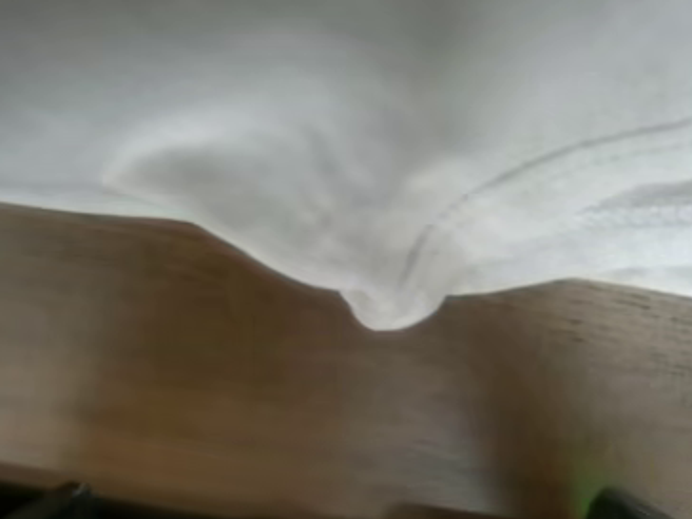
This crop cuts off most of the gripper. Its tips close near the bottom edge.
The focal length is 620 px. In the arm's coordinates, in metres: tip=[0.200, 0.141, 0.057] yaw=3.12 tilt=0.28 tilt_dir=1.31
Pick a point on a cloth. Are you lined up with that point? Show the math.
Cloth: at (445, 122)
Where the gripper would land: (362, 245)
Offset right in the picture ≈ 0.016 m
Offset up in the picture ≈ 0.032 m
Picture right, in the arm's axes = (cos(yaw), sin(yaw)) = (cos(3.12), sin(3.12)) = (-1.000, 0.022)
Picture up, in the arm's axes = (-sin(yaw), cos(yaw)) = (-0.022, -1.000)
Move = offset right * picture right + offset up * picture up = 0.016 * (-1.000, 0.022) + 0.032 * (-0.022, -1.000) = (-0.017, -0.032) m
Target = tip + move = (0.200, 0.141) + (-0.017, -0.032) = (0.183, 0.109) m
Distance to move = sqrt((-0.017)^2 + (-0.032)^2) = 0.036 m
Lined up (within 0.02 m)? 0.036 >= 0.02, so no
